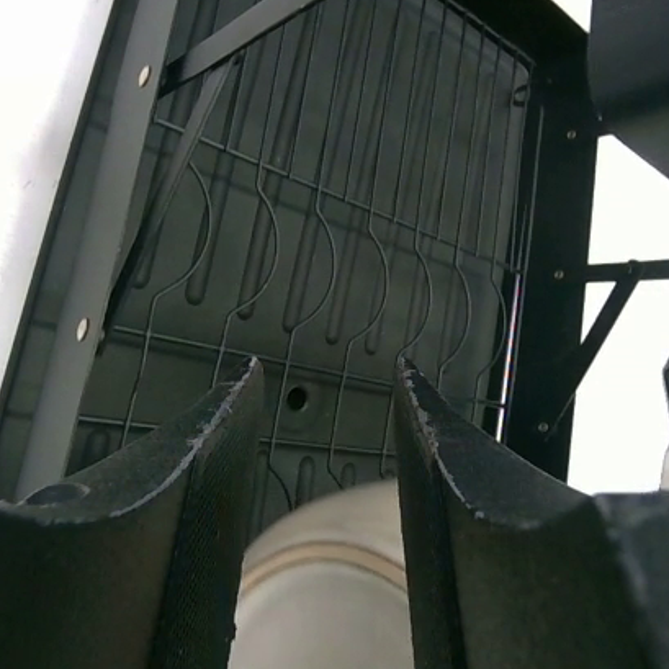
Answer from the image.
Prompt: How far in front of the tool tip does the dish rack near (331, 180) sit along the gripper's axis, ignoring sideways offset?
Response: Something like 0.215 m.

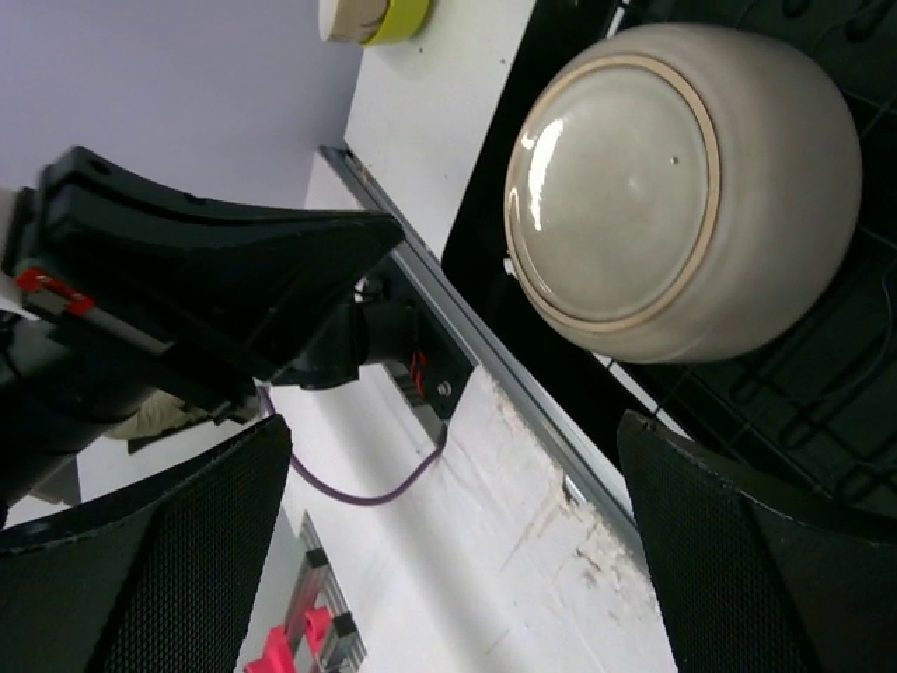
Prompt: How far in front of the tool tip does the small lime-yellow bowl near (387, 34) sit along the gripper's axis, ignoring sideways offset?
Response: Something like 0.434 m.

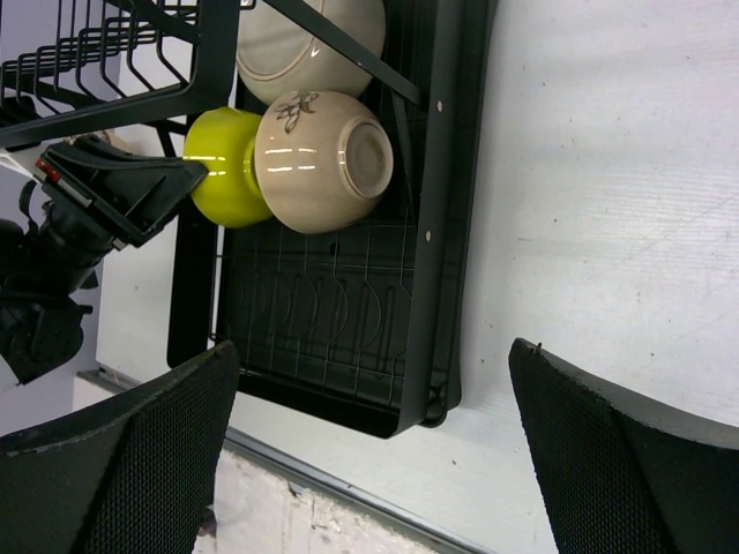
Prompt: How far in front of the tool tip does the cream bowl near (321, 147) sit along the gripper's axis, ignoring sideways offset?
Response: Something like 0.192 m.

